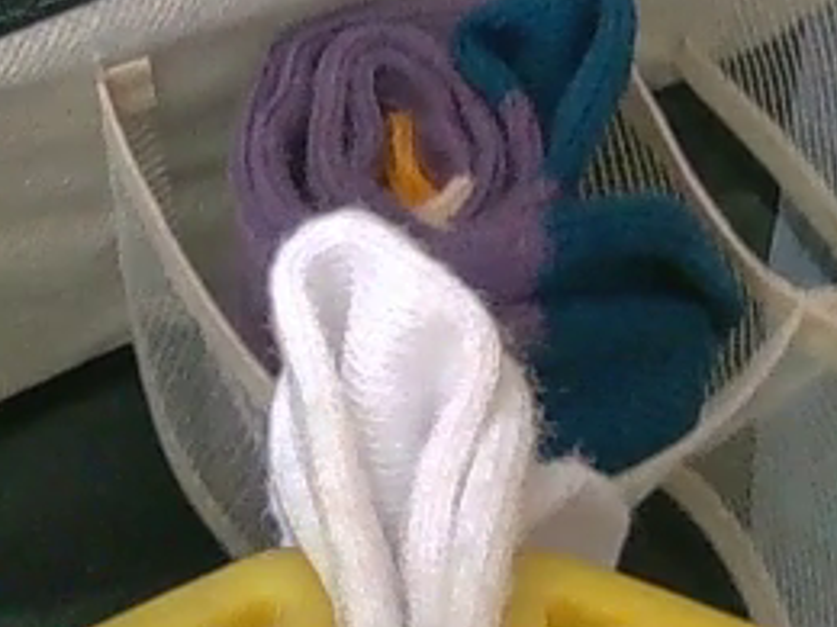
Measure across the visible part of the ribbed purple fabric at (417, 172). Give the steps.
Physical size ≈ 4.2 cm
Endpoints: (234, 184), (542, 164)
Size in pixels = sqrt((542 - 234)^2 + (184 - 164)^2) = 309 px
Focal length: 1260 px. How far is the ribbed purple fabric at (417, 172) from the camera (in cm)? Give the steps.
Distance = focal length * physical size / size in pixels = 1260 * 4.2 / 309 = 17.1 cm
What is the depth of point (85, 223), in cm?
20.5
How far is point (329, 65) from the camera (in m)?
0.178
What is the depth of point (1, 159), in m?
0.183
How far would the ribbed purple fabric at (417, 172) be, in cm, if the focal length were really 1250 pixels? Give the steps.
Distance = focal length * physical size / size in pixels = 1250 * 4.2 / 309 = 17.0 cm
